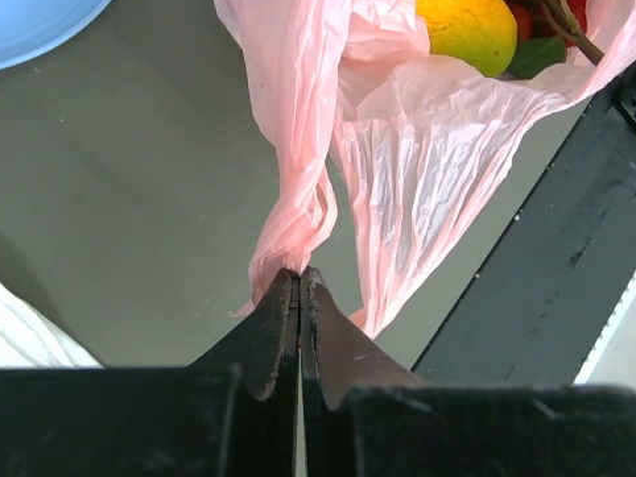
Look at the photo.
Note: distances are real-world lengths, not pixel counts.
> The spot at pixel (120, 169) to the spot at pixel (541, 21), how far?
26.1 centimeters.
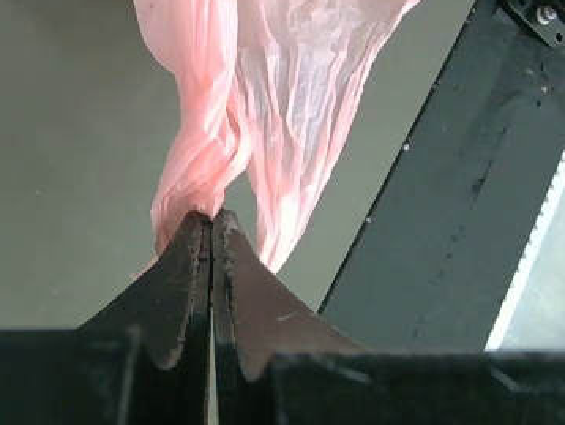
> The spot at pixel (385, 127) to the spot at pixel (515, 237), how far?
12.2 centimeters.
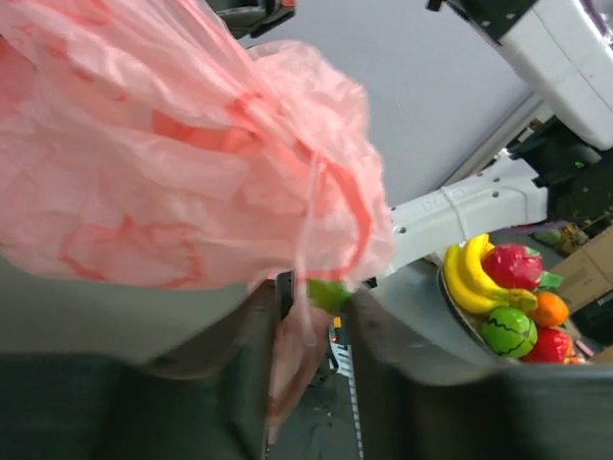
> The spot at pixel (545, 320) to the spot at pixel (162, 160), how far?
74.3 centimeters.
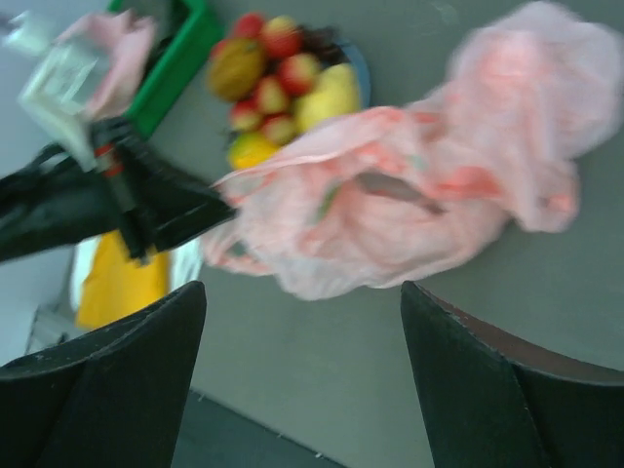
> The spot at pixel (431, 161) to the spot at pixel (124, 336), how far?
24.6 centimeters.
